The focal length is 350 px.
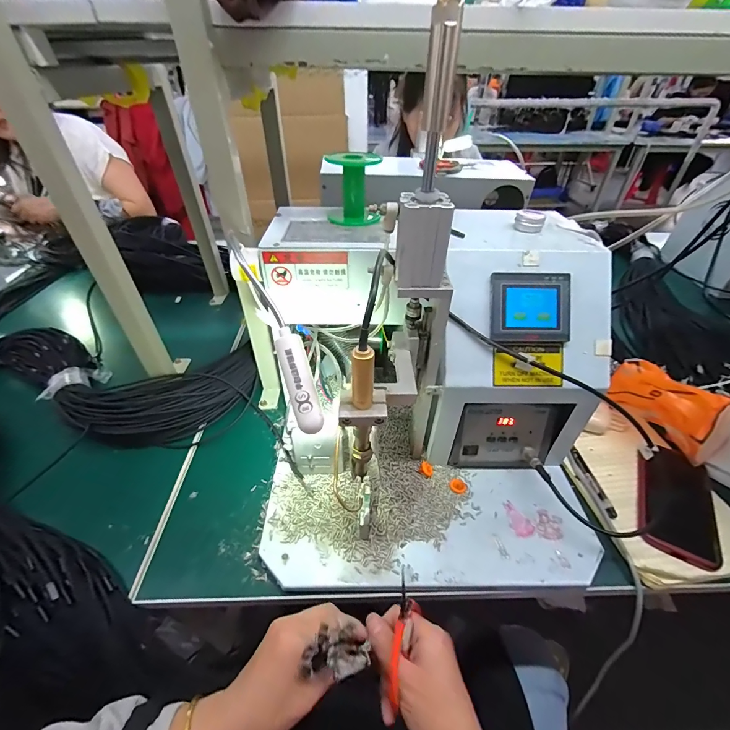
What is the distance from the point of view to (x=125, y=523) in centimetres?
44.1

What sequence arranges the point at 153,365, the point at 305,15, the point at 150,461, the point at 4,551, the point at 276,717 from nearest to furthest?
the point at 276,717 → the point at 305,15 → the point at 4,551 → the point at 150,461 → the point at 153,365

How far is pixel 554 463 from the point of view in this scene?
487 mm

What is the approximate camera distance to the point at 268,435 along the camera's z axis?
0.543 m

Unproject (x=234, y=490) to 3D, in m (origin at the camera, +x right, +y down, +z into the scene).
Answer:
(-0.175, 0.169, 0.474)

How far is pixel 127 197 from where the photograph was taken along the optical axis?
1.233 m

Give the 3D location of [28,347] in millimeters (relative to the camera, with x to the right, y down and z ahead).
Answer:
(-616, -31, 647)

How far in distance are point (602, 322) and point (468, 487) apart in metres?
0.258

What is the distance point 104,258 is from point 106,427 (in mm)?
235

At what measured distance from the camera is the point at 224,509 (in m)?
0.456

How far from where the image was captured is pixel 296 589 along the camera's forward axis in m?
0.379

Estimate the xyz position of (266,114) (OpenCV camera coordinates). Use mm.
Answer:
(-173, -440, 621)

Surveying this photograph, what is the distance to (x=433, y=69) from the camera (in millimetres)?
236

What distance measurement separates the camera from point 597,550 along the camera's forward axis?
1.338ft

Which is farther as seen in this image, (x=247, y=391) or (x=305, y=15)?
(x=247, y=391)

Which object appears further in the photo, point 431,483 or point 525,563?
point 431,483

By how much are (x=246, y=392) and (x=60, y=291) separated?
2.384 feet

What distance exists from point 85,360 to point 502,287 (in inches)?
27.73

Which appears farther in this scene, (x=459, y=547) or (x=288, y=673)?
(x=459, y=547)

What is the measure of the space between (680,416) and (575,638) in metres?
0.834

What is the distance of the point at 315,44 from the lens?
1.162 ft

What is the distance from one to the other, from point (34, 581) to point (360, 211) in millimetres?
549

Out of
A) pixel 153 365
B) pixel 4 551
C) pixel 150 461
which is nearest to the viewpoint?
pixel 4 551
